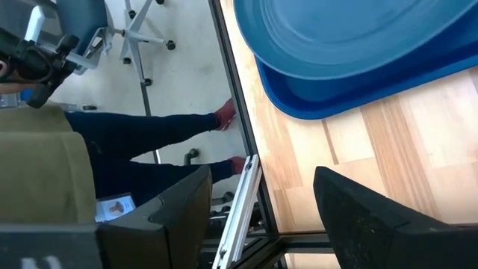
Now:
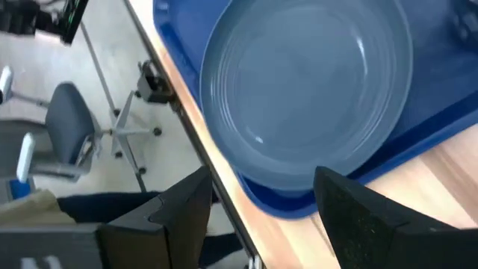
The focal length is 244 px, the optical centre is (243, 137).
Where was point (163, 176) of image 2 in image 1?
[169, 92]
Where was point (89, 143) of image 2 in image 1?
[99, 38]
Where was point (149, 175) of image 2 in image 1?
[154, 87]
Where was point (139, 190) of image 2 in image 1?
[141, 100]
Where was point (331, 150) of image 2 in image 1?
[371, 51]
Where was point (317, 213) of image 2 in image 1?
[331, 118]
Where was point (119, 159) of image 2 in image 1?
[126, 65]
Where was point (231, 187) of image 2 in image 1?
[247, 80]
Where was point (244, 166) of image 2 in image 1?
[269, 55]
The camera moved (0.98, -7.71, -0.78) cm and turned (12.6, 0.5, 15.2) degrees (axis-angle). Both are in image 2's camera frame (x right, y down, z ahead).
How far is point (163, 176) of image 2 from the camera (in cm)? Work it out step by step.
In image 1: (169, 92)
Lens distortion: small
With the camera's turn undone = (169, 92) rotated by (-12.6, -0.5, -15.2) degrees = (165, 167)
Disparity in y = 167 - 176 = -9 px, too small to triangulate
Depth ≈ 201.4 cm
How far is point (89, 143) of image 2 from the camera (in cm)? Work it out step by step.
In image 1: (99, 38)
Lens distortion: small
With the camera's turn undone = (99, 38) rotated by (-12.6, -0.5, -15.2) degrees = (89, 134)
Disparity in y = 134 - 143 = -9 px, too small to triangulate
Depth ≈ 178.2 cm
